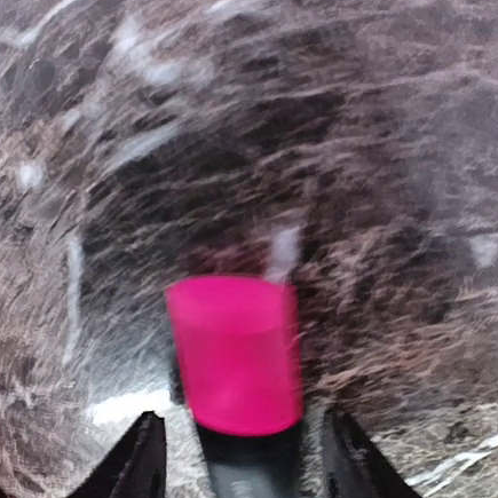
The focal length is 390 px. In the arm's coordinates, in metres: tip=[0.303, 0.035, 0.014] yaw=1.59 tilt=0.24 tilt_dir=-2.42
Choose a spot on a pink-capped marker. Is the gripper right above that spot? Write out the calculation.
Pink-capped marker: pixel (234, 350)
Going straight down, the gripper lands at: (244, 429)
Gap right in the image ≈ -0.001 m
Gap up in the image ≈ 0.029 m
Image right, in the arm's axes = (cos(yaw), sin(yaw)) = (cos(1.59), sin(1.59)) = (-0.019, 1.000)
Image up, in the arm's axes = (-sin(yaw), cos(yaw)) = (-1.000, -0.019)
Move = gap right × image right + gap up × image up = -0.001 × (-0.019, 1.000) + 0.029 × (-1.000, -0.019) = (-0.029, -0.002) m
Goal = tip + move = (0.303, 0.035) + (-0.029, -0.002) = (0.274, 0.033) m
Distance to move = √((-0.029)² + (-0.002)²) = 0.029 m
Lined up (within 0.02 m)? 0.029 ≥ 0.02, so no
